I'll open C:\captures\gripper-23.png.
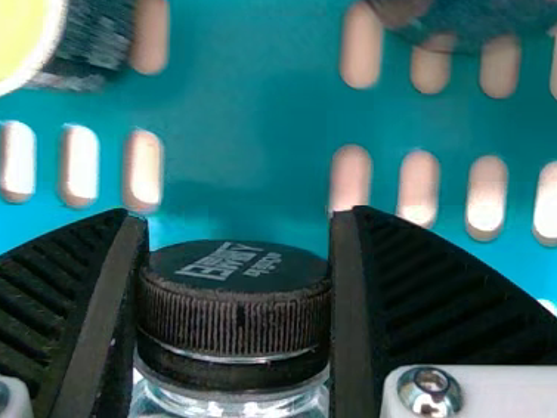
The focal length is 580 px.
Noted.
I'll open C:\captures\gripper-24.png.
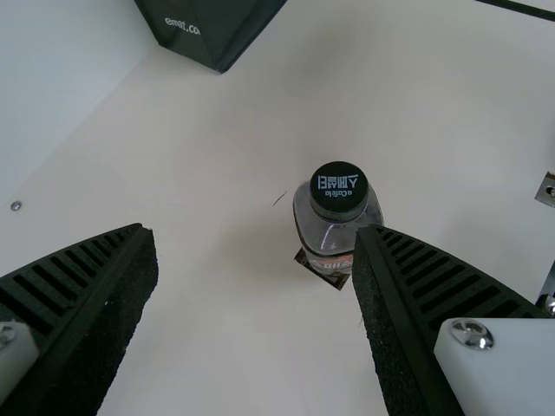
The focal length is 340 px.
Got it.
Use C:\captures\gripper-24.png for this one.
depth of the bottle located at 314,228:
9.6 inches.
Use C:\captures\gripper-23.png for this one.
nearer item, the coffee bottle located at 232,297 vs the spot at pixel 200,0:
The coffee bottle located at 232,297.
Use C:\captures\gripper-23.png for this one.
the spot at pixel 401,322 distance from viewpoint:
3.6 inches.
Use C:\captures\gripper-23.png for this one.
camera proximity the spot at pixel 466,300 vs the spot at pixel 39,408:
The spot at pixel 39,408.
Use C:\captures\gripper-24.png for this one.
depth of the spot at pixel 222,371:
13.6 inches.
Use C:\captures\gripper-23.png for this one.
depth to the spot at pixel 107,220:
4.8 inches.
